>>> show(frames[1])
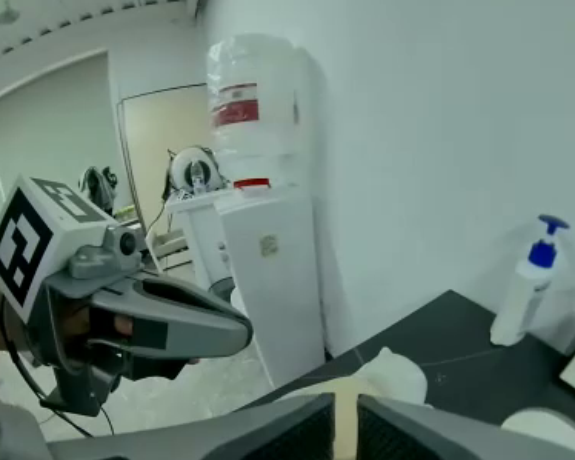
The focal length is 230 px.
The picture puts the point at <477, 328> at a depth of 9 inches.
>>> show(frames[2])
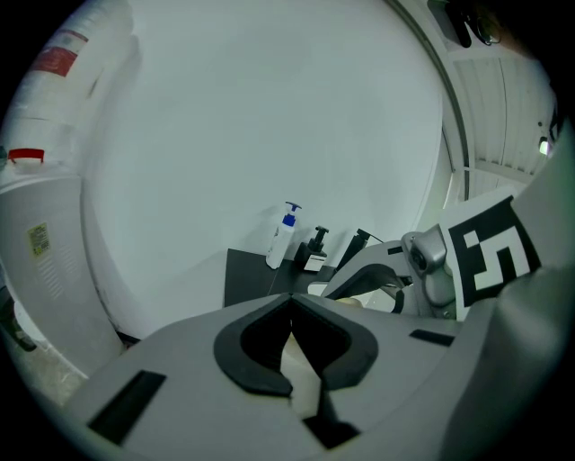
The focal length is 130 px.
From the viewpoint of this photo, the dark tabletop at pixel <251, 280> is 10 inches away.
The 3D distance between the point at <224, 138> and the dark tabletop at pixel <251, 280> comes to 12 inches.
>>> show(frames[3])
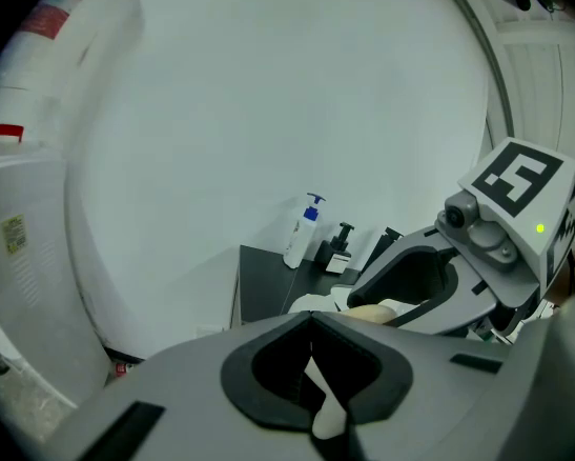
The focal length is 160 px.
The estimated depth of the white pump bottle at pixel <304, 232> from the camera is 13 inches.
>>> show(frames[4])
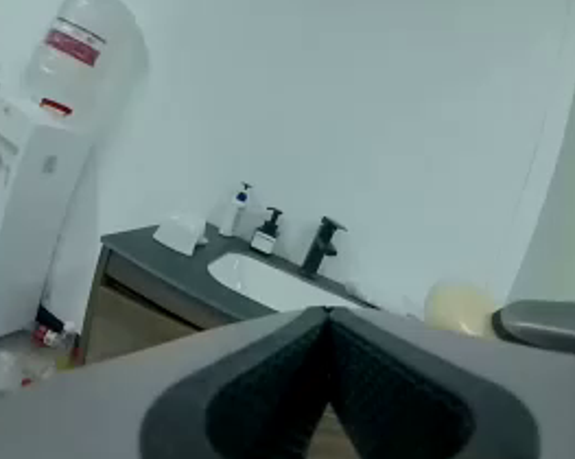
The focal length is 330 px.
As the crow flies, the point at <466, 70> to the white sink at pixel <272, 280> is 36 inches.
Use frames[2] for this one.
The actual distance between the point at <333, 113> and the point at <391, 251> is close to 16 inches.
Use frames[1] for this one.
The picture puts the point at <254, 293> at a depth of 29 inches.
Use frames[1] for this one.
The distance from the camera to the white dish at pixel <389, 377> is 6 inches.
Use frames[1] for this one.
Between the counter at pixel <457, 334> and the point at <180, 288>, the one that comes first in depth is the point at <180, 288>.
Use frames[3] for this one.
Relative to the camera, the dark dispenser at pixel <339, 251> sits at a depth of 15 inches.
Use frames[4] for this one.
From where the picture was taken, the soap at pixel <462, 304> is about 8 inches away.
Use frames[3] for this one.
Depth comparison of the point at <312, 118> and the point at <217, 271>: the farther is the point at <217, 271>.
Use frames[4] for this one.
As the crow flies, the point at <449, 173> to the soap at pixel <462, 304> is 35 inches.
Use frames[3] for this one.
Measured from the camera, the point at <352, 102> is 12 inches away.
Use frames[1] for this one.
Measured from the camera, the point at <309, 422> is 3 inches away.
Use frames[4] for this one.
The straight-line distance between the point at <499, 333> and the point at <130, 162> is 46 inches.
